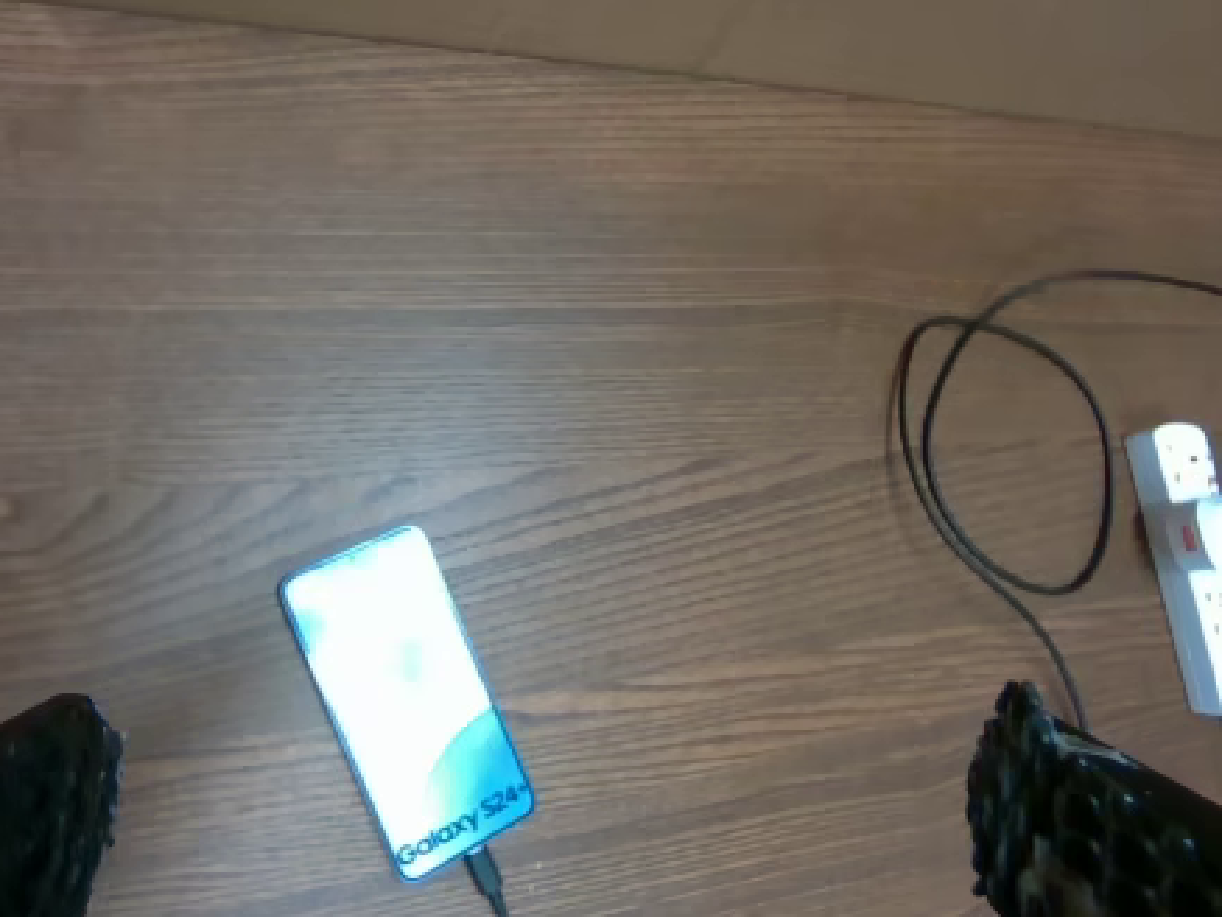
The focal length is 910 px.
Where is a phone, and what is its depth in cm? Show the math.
Position in the image: (367, 602)
Endpoints: (347, 553), (471, 849)
Size in the image = √((471 − 347)² + (849 − 553)²) = 321 px
Actual size ≈ 15.7 cm
Distance = focal length × actual size ÷ size in the image = 910 × 15.7 ÷ 321 = 44.5 cm
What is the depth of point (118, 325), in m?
0.444
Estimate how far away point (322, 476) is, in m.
0.464
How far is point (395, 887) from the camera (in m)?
0.435
